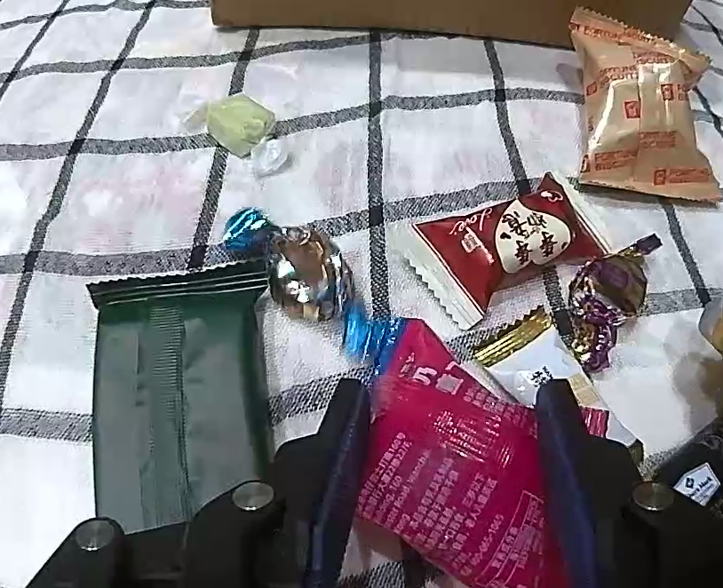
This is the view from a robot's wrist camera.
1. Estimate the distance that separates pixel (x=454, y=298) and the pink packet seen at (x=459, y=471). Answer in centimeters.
6 centimeters.
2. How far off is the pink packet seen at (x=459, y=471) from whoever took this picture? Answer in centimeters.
11 centimeters.
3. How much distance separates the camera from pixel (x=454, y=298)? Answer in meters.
0.16 meters.
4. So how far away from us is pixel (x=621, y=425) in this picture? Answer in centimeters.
14 centimeters.
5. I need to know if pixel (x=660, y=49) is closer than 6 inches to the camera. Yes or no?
No.
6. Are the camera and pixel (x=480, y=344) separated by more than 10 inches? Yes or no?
No.
